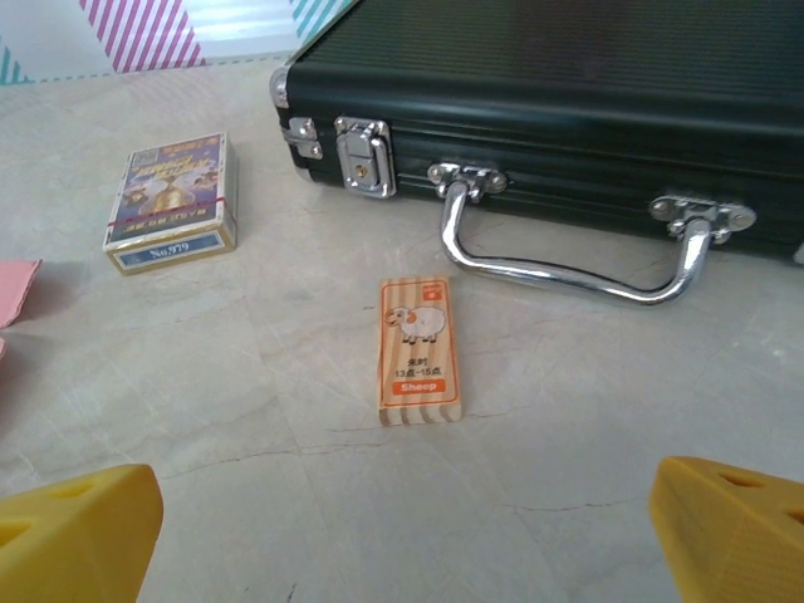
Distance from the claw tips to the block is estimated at 91 millimetres.
